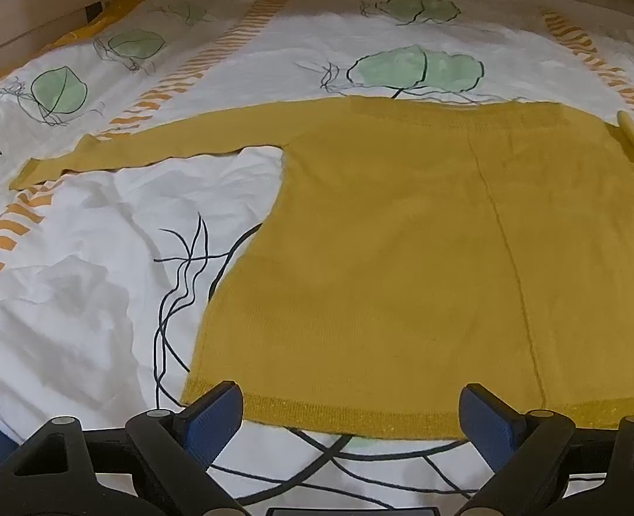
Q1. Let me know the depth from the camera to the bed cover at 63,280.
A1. 30.3 centimeters

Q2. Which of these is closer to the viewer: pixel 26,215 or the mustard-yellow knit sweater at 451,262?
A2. The mustard-yellow knit sweater at 451,262

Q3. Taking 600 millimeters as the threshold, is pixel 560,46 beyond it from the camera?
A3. Yes

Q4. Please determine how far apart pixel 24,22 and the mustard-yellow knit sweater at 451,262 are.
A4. 116.9 centimeters

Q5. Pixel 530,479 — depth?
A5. 6.5 centimeters

